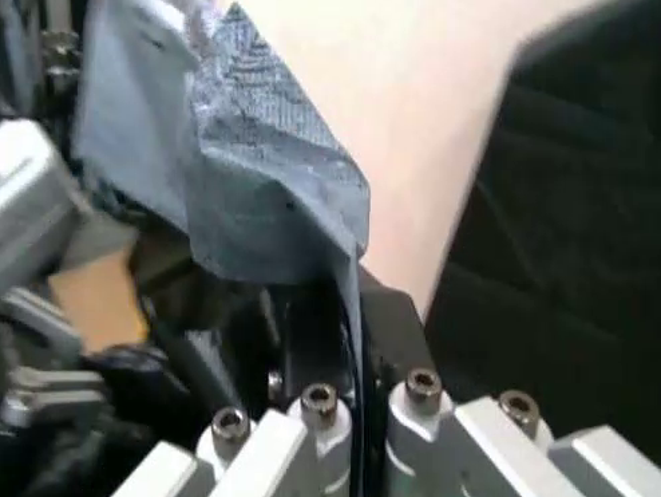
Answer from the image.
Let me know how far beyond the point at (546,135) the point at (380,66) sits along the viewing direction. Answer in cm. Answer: 15.0
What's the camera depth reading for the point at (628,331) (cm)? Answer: 34.2
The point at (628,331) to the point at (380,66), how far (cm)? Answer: 29.0
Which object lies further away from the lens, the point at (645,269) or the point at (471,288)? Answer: point at (471,288)
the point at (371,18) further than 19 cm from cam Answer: yes
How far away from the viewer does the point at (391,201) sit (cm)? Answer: 50.1
